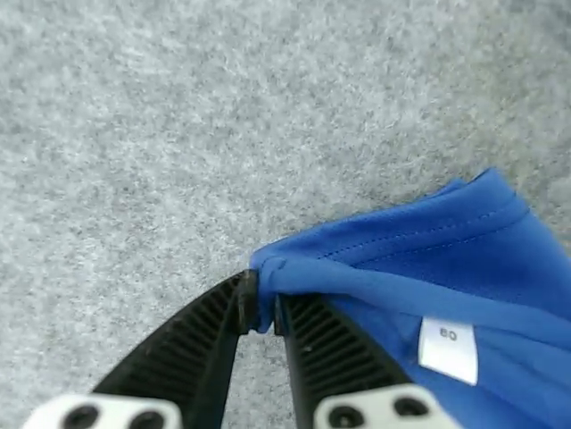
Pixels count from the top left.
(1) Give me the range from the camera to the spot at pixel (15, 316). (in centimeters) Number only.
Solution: 16
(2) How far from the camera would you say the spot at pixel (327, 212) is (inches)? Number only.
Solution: 6
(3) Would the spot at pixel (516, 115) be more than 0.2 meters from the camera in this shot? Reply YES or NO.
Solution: NO
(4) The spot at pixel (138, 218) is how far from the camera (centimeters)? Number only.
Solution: 15
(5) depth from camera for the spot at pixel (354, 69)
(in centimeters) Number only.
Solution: 13
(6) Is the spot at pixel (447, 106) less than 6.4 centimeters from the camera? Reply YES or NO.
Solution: NO
